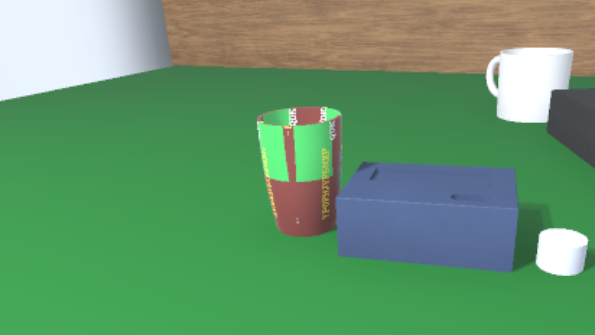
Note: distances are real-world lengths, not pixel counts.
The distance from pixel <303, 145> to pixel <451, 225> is 0.108 metres.
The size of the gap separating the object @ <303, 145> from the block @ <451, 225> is 0.009 metres.
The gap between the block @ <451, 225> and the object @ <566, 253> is 0.015 metres.
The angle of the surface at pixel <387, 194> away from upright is 89°.
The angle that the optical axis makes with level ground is 18°.
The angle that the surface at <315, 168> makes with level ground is 87°.
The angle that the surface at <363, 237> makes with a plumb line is 0°.
